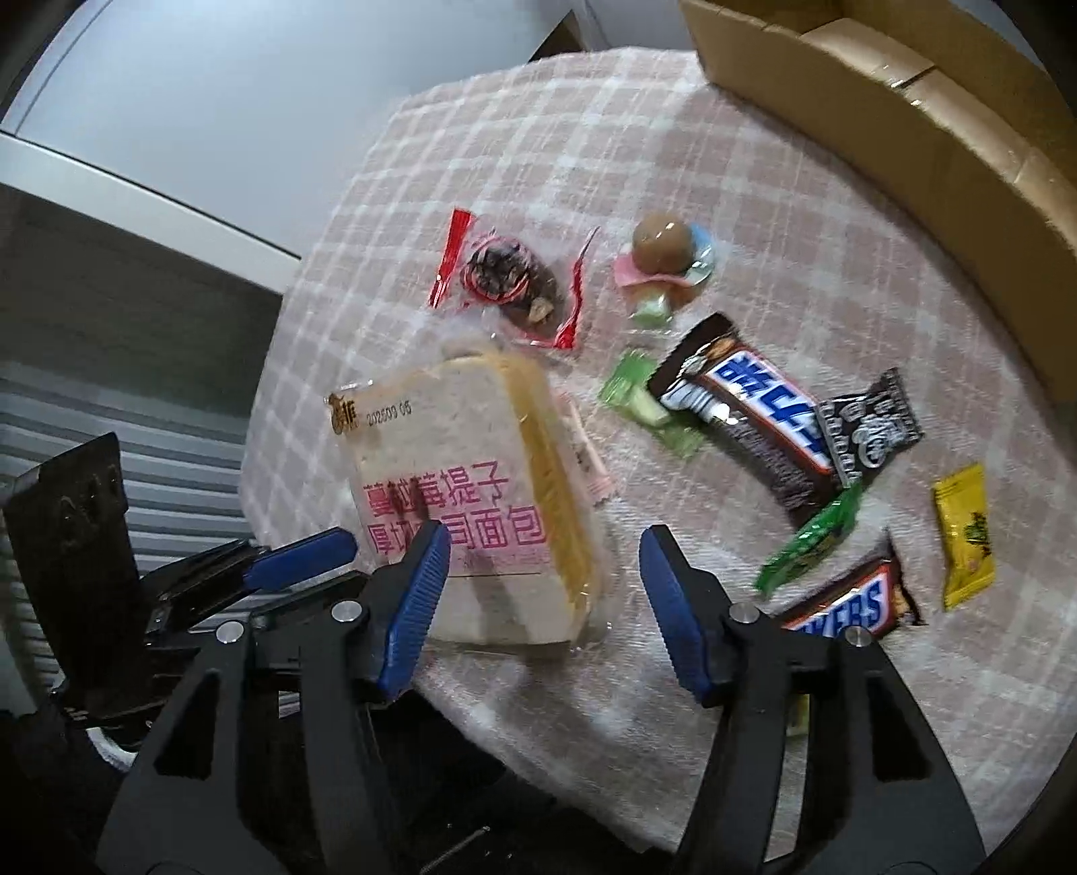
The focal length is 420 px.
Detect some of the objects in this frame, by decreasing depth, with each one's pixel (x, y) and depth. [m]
1. red clear snack packet: [534, 285]; 0.170 m
2. green candy wrapper: [625, 392]; 0.159 m
3. packaged bread slice: [478, 445]; 0.122 m
4. brown Snickers bar: [744, 400]; 0.122 m
5. black candy packet: [861, 432]; 0.101 m
6. green candy wrapper: [830, 526]; 0.099 m
7. brown Snickers bar: [873, 596]; 0.087 m

